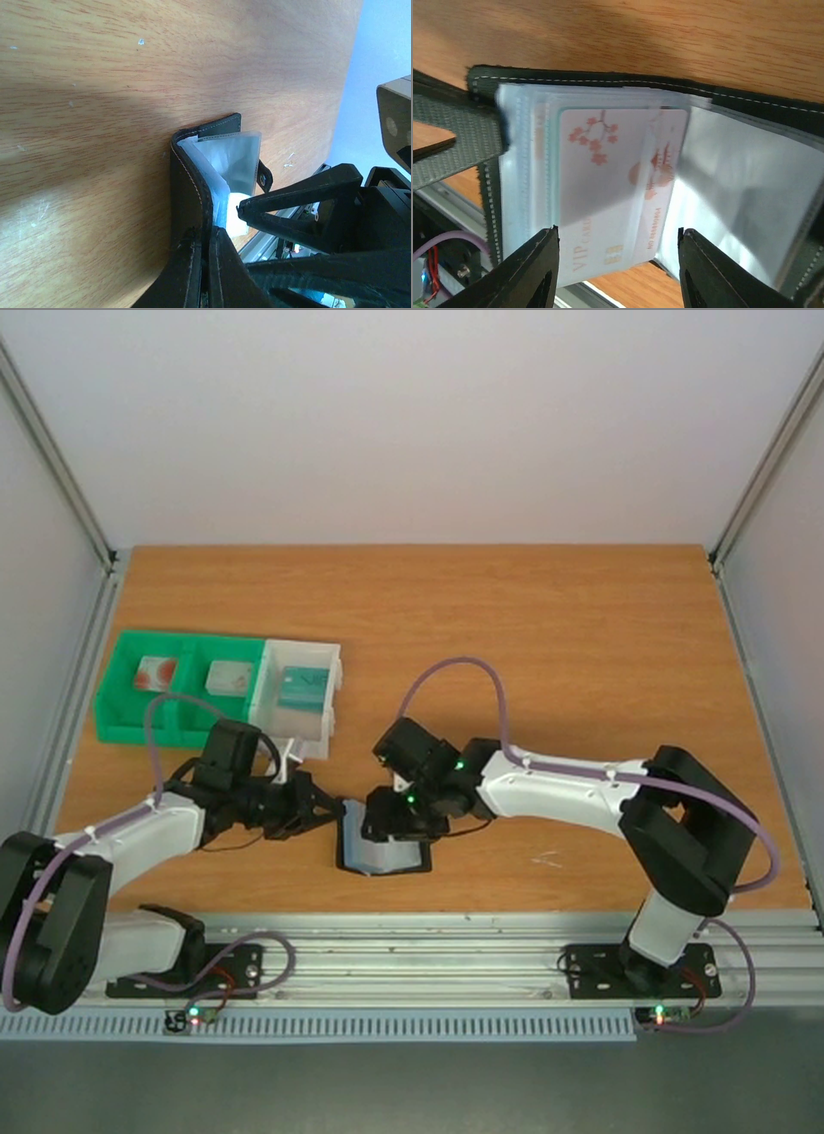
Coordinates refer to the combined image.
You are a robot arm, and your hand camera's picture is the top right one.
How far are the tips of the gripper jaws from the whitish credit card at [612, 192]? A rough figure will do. roughly 2 cm
